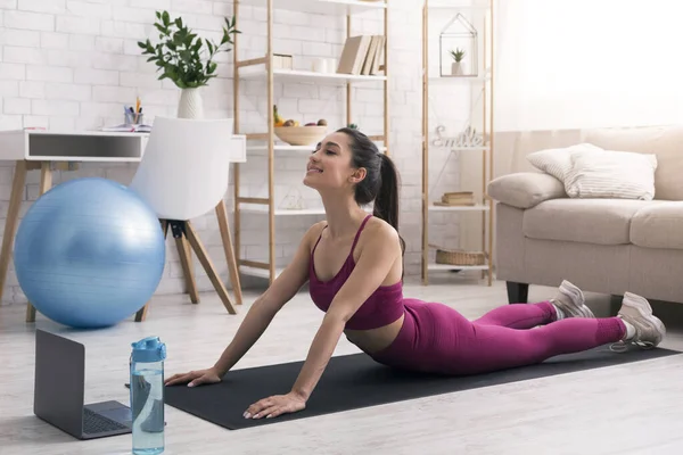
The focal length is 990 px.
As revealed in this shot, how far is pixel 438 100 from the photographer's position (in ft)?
20.1

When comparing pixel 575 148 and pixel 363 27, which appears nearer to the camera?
pixel 575 148

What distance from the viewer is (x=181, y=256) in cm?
464

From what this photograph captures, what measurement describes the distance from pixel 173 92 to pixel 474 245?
7.19 feet

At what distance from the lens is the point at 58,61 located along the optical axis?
15.3ft

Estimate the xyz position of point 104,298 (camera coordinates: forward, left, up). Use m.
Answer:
(3.72, 0.90, -0.27)

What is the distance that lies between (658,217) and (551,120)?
195 centimetres

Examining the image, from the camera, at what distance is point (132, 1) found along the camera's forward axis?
4.87 meters

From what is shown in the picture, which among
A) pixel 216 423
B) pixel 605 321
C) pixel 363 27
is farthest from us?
pixel 363 27

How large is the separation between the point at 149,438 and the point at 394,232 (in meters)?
0.92

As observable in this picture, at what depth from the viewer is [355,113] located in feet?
18.8

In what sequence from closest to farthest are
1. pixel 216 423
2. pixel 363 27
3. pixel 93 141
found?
pixel 216 423, pixel 93 141, pixel 363 27

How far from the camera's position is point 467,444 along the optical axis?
2.23 meters

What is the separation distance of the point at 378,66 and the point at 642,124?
4.72 feet

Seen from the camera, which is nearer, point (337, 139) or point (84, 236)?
point (337, 139)

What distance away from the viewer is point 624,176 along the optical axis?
14.9 ft

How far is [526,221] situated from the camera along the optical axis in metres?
4.48

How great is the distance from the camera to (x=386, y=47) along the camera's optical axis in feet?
17.7

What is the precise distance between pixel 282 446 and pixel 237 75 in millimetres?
3298

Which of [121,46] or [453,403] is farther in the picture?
[121,46]

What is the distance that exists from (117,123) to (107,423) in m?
2.70

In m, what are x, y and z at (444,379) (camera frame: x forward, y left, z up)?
(2.93, -0.31, -0.45)

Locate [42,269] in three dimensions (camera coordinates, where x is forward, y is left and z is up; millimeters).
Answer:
(3662, 1109, -154)
